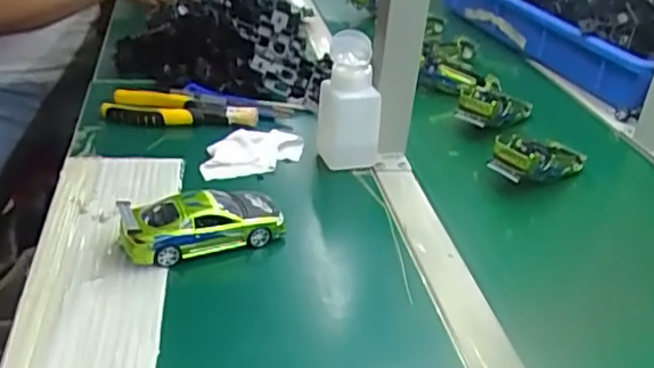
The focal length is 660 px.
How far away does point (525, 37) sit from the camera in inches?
40.39

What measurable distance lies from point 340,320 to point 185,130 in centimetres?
35.9

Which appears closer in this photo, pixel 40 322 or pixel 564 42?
pixel 40 322

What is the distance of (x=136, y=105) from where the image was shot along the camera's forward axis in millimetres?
779

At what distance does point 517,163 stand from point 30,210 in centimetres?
89.0

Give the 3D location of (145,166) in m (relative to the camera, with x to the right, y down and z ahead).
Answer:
(-0.183, -0.017, 0.670)

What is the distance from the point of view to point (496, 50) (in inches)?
39.91

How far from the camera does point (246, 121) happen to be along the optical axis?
0.746 m

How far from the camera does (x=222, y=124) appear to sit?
746mm

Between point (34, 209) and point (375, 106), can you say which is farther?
point (34, 209)

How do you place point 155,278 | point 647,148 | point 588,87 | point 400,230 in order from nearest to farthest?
point 155,278 → point 400,230 → point 647,148 → point 588,87

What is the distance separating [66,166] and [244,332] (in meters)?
0.298

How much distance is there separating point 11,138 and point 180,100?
590 millimetres

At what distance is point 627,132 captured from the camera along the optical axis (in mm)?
815

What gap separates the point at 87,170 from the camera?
0.667 meters

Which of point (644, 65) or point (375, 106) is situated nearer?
point (375, 106)

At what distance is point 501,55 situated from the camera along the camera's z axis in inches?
40.20

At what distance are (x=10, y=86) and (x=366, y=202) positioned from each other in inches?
32.07

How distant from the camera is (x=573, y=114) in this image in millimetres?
881

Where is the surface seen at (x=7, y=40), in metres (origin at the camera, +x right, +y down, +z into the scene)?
(-0.546, -0.245, 1.151)

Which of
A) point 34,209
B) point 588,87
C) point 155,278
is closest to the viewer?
point 155,278

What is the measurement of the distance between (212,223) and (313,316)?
4.40 inches

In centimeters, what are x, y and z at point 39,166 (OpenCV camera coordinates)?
(-52.3, -3.1, 121.4)
